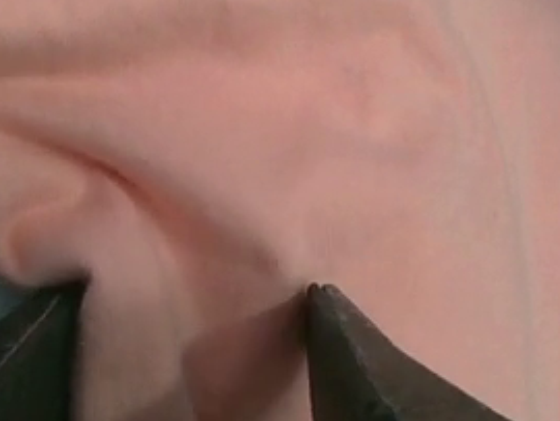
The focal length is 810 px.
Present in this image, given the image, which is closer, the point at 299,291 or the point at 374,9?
the point at 299,291

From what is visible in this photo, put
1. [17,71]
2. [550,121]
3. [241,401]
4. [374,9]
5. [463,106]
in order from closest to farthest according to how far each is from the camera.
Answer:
[17,71]
[241,401]
[374,9]
[463,106]
[550,121]

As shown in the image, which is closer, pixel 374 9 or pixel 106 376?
pixel 106 376

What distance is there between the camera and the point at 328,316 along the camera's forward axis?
0.126 meters

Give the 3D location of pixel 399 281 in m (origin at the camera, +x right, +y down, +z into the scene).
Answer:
(0.026, 0.016, 0.183)

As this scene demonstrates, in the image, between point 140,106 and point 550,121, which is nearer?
point 140,106

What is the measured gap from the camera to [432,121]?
0.197 meters

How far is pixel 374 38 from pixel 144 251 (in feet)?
0.264

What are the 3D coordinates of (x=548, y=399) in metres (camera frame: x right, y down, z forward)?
(0.071, 0.050, 0.220)

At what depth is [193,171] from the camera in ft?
0.484

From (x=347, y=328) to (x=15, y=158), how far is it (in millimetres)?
61

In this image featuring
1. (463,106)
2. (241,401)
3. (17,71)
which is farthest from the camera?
(463,106)

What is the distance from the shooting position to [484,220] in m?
0.205

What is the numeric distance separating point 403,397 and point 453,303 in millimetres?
106

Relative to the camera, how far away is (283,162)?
0.163 metres

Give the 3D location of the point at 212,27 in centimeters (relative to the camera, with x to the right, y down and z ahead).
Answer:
(-1.3, -3.6, 15.7)

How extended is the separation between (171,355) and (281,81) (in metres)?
0.062

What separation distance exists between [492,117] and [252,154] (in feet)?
0.289

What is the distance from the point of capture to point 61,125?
0.135 meters

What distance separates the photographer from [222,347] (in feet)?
0.493

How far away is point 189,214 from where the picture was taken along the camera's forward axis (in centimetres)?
14.7

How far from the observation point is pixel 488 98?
219 millimetres

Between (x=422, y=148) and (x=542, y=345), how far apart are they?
0.069 m
